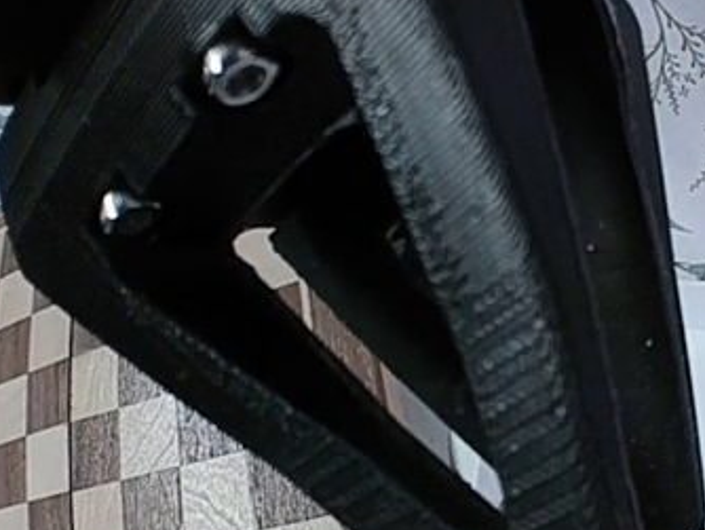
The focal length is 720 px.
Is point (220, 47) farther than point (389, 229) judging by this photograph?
No

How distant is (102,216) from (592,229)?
58mm

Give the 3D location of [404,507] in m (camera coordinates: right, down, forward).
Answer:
(0.005, 0.024, 0.067)

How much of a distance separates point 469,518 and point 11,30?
73mm

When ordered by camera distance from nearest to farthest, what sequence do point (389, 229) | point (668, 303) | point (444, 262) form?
point (444, 262) < point (668, 303) < point (389, 229)

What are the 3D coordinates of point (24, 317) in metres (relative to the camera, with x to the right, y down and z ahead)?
(-0.165, 0.023, 0.336)

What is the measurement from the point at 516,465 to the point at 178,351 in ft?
0.121

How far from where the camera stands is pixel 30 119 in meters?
0.081

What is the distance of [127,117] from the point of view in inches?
2.74

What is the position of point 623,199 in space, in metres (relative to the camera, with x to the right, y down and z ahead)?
(0.033, -0.008, 0.083)

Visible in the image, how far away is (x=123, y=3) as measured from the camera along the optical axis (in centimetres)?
6.8

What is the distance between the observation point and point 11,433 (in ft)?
1.009

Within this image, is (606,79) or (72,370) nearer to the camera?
(606,79)

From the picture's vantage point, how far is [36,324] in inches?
12.98

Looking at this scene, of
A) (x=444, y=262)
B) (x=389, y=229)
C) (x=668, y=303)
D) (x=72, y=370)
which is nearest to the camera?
(x=444, y=262)

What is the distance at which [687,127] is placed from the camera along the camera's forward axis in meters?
0.273

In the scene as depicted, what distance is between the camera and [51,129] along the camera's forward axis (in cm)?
7.6

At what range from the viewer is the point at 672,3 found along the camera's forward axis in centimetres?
30.5

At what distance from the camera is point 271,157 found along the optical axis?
2.92 inches

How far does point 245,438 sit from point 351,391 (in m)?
0.012

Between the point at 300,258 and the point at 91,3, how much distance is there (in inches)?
2.19

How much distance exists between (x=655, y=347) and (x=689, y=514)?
22mm

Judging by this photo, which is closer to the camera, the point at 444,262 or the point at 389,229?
the point at 444,262
